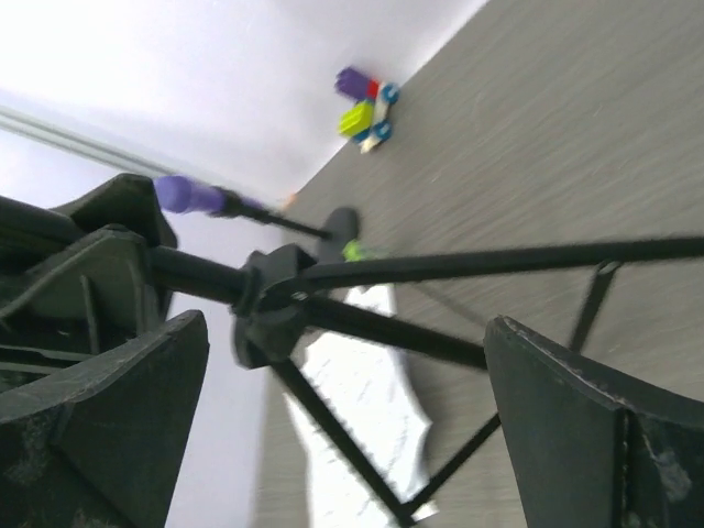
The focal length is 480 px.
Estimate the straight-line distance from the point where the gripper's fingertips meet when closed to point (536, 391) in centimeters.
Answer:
6.1

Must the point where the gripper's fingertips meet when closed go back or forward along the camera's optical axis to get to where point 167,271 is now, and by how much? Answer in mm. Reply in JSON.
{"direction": "forward", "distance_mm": 59}

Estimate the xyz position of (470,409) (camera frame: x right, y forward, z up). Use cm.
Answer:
(11.0, 44.0, -13.6)

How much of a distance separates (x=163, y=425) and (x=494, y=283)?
391mm

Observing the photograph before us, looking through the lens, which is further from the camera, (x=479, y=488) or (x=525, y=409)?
(x=479, y=488)

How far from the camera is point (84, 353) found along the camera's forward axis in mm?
216

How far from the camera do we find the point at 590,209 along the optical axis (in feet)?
1.283

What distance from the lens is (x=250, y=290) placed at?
221 millimetres

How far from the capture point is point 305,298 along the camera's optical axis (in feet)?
0.724

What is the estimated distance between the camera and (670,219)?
1.090 feet

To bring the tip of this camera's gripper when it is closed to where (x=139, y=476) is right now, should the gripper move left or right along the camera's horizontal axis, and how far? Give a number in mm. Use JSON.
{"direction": "left", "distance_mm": 44}

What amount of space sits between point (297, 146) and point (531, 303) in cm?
60.8

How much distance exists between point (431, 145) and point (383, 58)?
0.640ft

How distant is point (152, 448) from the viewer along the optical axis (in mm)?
110

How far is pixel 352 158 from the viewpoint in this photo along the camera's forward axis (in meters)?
0.811

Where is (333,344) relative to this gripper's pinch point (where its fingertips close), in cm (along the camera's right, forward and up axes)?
(-2.4, 53.7, -9.7)

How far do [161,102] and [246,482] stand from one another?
27.20 inches

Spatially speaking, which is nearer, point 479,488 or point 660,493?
point 660,493

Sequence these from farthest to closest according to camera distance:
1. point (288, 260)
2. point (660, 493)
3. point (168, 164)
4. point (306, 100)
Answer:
point (168, 164), point (306, 100), point (288, 260), point (660, 493)

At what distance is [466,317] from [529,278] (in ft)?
0.262

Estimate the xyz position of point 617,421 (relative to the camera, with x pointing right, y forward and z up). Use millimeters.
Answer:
(43, 76, -26)

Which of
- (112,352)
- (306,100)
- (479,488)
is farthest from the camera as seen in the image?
(306,100)

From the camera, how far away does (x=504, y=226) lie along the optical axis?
0.469 metres

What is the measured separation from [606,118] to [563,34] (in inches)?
4.93

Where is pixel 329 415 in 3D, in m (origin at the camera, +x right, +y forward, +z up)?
(-0.012, 0.248, -0.079)

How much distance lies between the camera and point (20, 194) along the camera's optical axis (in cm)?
81.0

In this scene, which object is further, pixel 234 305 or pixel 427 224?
pixel 427 224
